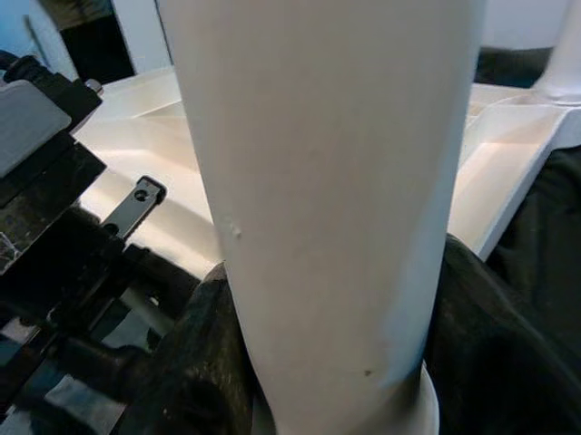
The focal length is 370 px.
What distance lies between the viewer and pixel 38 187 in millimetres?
88

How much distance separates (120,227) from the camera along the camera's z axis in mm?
136

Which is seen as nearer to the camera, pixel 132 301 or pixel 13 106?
pixel 13 106

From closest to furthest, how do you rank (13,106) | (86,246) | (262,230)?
(262,230) → (13,106) → (86,246)

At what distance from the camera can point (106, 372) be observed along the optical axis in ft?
0.380

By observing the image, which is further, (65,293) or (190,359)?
(65,293)

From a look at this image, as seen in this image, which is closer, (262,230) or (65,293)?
(262,230)

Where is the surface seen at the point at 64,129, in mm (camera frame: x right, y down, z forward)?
(-59, -22, 95)

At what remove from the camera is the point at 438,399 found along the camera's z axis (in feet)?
0.214

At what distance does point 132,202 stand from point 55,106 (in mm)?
52

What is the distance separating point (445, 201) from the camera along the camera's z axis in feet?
0.188

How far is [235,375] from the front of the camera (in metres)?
0.061

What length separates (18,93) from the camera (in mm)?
85

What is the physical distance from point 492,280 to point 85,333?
0.123 m

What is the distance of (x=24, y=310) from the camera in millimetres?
103

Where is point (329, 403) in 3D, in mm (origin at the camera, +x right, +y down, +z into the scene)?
(7, 33, 63)

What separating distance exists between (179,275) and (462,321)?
11.6 centimetres

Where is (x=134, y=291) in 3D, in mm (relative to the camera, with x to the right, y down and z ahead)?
(-66, 33, 153)

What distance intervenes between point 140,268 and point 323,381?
4.05 inches

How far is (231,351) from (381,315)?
2.5 centimetres

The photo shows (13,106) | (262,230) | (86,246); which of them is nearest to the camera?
(262,230)

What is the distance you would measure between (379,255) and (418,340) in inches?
0.82

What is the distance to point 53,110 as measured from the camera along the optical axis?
0.092 metres
